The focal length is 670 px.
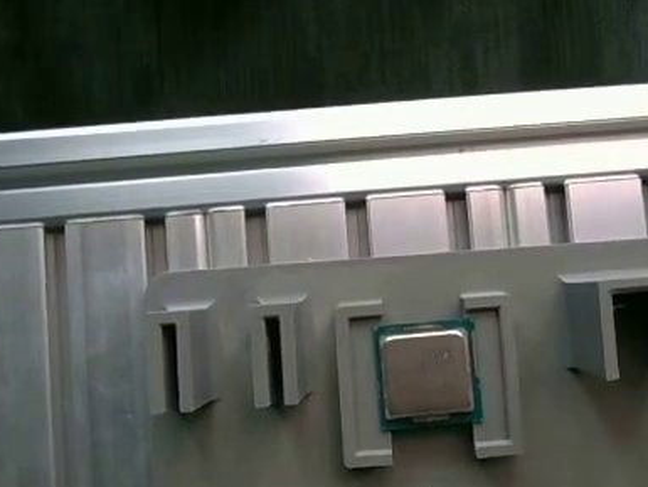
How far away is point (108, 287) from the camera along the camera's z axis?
269 millimetres

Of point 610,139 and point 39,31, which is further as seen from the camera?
point 39,31

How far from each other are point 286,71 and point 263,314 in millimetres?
934

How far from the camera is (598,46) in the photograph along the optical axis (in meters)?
1.071

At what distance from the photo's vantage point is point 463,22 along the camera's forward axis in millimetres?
1096

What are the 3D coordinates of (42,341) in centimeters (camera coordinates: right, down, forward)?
(-10.7, 3.7, 26.9)

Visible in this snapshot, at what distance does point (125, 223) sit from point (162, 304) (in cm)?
3.6

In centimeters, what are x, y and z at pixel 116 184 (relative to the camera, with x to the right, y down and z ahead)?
(-8.0, -2.3, 27.1)

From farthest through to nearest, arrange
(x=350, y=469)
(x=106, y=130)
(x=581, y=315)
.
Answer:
(x=106, y=130) > (x=350, y=469) > (x=581, y=315)

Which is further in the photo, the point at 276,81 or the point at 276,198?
the point at 276,81

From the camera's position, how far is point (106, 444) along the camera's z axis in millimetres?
265

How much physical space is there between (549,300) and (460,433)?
61 mm

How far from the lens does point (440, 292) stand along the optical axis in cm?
25.0

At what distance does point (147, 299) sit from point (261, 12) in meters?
0.958

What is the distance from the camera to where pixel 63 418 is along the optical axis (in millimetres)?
267

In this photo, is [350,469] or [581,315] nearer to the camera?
[581,315]

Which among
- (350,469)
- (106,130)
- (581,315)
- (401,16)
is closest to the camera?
(581,315)

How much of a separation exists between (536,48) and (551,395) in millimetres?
958

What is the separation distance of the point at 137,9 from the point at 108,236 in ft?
3.249

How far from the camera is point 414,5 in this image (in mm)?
1106

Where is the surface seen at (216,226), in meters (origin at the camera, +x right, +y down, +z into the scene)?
(-0.041, -0.007, 0.267)

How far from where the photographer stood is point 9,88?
3.823ft

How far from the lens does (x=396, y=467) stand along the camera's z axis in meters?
0.249
